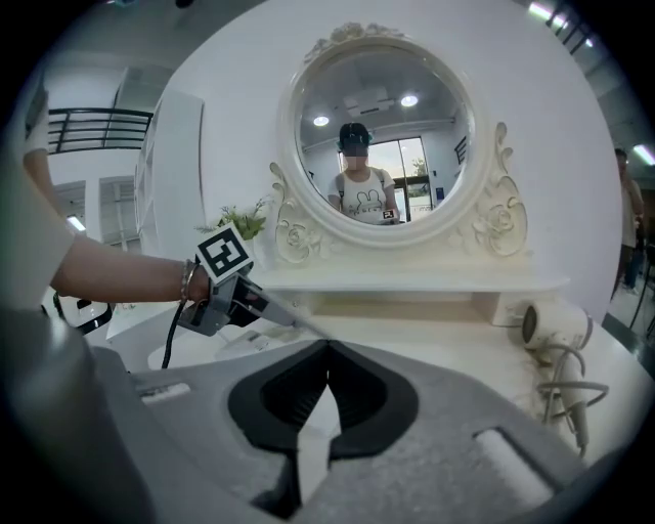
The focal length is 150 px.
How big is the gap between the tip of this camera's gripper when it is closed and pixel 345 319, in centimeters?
23.3

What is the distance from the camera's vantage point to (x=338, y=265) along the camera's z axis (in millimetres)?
404

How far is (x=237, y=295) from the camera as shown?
20.3 centimetres

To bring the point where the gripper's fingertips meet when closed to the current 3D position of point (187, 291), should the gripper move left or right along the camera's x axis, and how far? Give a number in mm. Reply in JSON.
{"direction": "left", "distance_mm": 192}

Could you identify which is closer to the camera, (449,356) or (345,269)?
(449,356)

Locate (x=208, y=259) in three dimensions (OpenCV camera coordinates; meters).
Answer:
(-0.156, -0.004, 0.169)

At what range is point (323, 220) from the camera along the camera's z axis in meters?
0.377

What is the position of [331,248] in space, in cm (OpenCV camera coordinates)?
(0.5, -3.8, 40.1)

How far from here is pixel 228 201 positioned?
55.0 cm

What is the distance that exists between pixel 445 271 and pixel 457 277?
5.2cm

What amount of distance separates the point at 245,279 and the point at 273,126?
504mm

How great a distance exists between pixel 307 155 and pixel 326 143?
6.4 centimetres

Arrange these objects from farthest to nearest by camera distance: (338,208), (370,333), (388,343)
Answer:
(338,208) > (370,333) > (388,343)

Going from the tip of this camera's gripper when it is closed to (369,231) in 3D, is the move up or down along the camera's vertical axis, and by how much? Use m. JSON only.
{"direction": "up", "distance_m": 0.123}

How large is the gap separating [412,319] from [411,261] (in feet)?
0.425

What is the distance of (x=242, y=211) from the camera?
431 mm

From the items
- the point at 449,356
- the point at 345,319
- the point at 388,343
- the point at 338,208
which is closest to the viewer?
the point at 449,356

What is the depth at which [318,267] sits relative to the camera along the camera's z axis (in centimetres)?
42.8

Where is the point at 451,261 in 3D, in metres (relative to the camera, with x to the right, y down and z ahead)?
(0.275, -0.002, 0.292)

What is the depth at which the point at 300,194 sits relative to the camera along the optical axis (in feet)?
1.257

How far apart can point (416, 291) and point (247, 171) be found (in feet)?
2.061

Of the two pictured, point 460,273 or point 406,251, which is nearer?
point 460,273

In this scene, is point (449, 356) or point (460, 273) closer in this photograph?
point (449, 356)

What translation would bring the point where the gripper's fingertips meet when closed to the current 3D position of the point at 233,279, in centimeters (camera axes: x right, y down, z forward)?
(-11.9, -3.0, 7.8)

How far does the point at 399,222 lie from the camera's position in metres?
0.330

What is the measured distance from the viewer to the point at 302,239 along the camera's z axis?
1.370 feet

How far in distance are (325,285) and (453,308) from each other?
287 millimetres
